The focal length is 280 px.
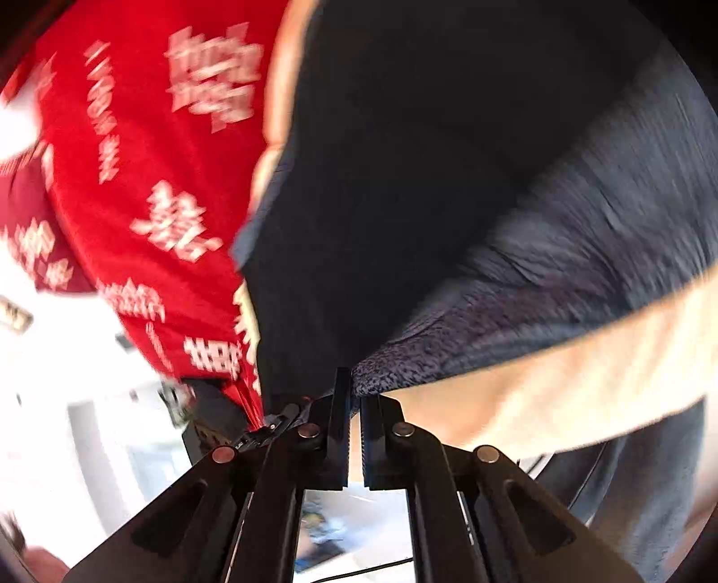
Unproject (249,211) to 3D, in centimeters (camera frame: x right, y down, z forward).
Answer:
(-20.0, -18.4, 49.2)

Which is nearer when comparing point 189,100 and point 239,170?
point 189,100

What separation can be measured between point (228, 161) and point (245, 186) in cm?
6.2

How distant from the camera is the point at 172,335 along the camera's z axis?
36.20 inches

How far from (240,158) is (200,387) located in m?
1.324

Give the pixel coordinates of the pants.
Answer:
(449, 202)

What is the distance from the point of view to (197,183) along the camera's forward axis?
1.332 feet

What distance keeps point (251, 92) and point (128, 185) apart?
0.316 meters

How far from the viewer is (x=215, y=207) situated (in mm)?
463

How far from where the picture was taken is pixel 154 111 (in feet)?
0.893

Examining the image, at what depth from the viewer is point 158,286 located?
0.629 meters

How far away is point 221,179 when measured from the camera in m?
0.415

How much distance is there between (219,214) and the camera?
0.478 meters

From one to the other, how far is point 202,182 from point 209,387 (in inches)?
47.71

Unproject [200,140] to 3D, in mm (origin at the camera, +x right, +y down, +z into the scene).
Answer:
(-247, -269, 341)

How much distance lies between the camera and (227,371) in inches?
50.44

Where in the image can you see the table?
(561,381)

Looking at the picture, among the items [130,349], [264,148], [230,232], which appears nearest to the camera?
[264,148]
